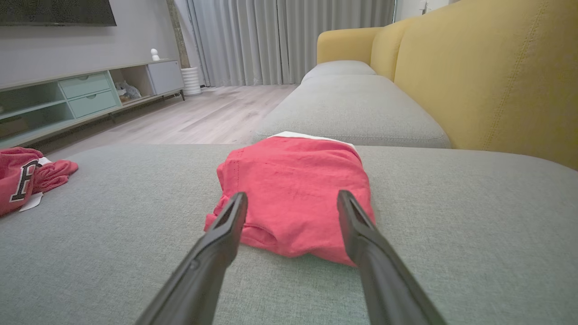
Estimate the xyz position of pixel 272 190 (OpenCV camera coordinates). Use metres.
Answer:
(-0.017, 0.009, 0.224)

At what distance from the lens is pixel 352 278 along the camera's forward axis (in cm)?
18.2

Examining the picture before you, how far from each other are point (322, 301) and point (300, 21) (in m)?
3.792

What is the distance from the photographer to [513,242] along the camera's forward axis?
20.0 centimetres

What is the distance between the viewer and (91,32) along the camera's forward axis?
2034 mm

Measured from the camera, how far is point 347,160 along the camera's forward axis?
247 mm

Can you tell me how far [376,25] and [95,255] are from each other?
3.797m

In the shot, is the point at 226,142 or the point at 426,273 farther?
the point at 226,142

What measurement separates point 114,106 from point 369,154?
2.462 metres

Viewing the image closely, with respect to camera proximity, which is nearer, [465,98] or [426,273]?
[426,273]

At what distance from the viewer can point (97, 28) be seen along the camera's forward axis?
2082 mm

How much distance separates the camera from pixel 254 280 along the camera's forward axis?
0.186 m

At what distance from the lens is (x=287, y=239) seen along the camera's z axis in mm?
183

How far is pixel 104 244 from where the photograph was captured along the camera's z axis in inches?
9.16

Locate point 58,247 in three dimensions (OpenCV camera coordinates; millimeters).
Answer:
(-255, 73, 235)

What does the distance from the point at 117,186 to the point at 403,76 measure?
131.8 centimetres

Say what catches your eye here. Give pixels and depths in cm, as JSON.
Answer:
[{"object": "folded garment", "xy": [293, 193], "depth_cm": 21.8}, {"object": "low TV cabinet", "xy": [68, 97], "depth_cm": 163.2}]

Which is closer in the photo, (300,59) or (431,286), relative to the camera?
(431,286)
